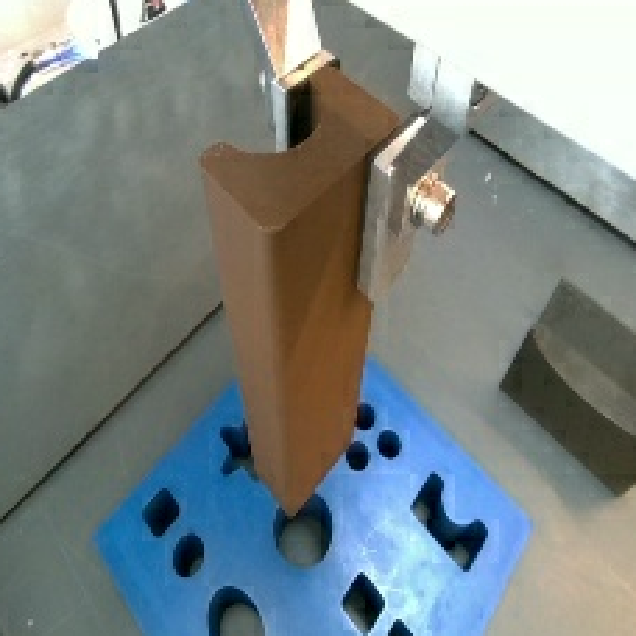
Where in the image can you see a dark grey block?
(603, 380)
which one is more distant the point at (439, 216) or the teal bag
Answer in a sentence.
There isn't a teal bag in this view.
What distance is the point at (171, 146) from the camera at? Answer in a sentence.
The range from the camera to the point at (171, 146) is 16.1 inches.
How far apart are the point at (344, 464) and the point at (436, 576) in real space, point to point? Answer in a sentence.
A straight line from the point at (344, 464) to the point at (436, 576) would be 3.5 inches long.
